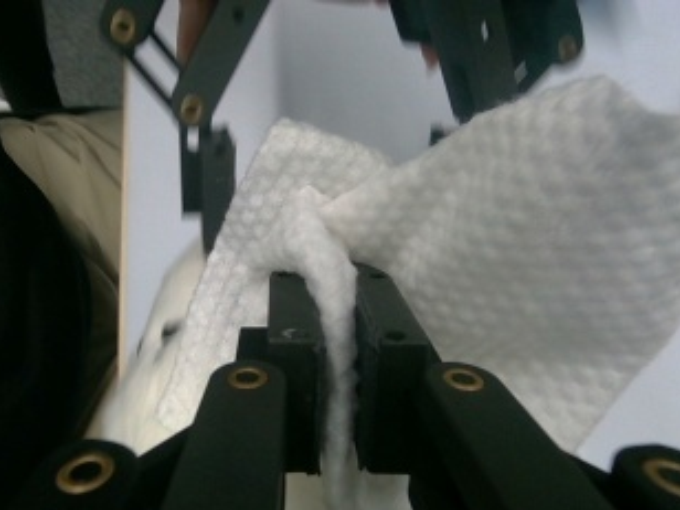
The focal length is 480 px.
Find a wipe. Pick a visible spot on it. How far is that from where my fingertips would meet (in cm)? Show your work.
Where the fingertips would meet: pixel (315, 292), depth ≈ 11.2 cm
Wipe: pixel (548, 230), depth ≈ 9.1 cm
Forward = object depth − fingertip depth = 9.1 − 11.2 = -2.1 cm
Right of the fingertips ≈ 4.3 cm
Down from the fingertips ≈ -1.3 cm
Straight-line distance = √(forward² + right² + down²) = √((-2.1)² + 4.3² + (-1.3)²) = 5.0 cm
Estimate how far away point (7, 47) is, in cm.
44.3
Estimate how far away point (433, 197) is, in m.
0.10
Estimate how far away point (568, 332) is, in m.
0.10
